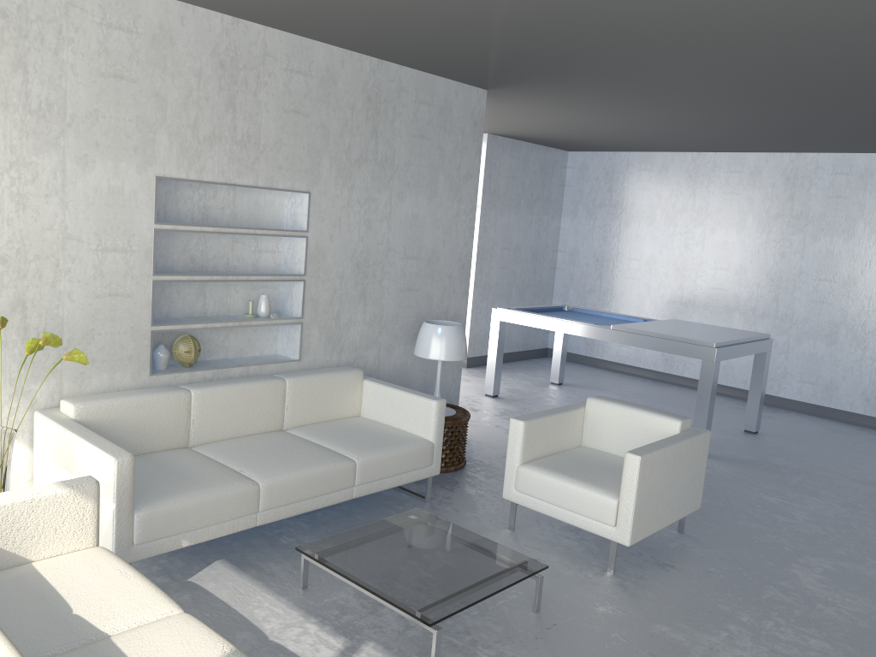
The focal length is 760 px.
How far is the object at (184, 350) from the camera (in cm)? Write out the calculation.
Opposite edges: (186, 333), (186, 367)
Actual size ≈ 17.9 cm
Apparent size = 367 − 333 = 34 px
Depth = focal length × actual size ÷ apparent size = 760 × 17.9 ÷ 34 = 400.1 cm
